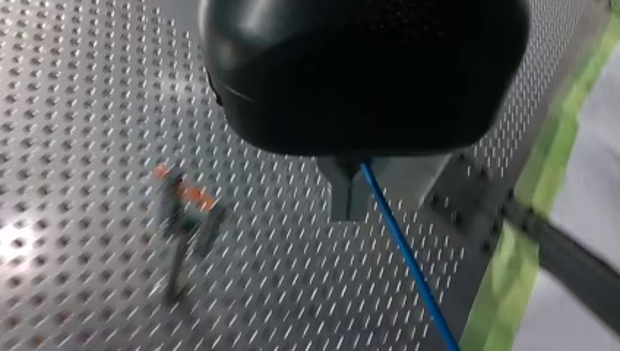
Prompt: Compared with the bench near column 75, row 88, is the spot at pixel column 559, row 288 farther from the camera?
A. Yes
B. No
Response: A.

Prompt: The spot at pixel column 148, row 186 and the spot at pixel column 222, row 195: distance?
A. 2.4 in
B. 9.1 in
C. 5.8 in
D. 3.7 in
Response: A.

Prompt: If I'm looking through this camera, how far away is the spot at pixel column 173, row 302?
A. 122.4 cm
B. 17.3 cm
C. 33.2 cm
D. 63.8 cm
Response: C.

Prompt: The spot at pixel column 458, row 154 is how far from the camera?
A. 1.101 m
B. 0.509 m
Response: B.

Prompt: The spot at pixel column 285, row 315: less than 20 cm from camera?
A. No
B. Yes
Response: A.

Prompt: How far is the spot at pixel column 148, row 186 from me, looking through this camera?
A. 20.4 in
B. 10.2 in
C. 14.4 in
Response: C.

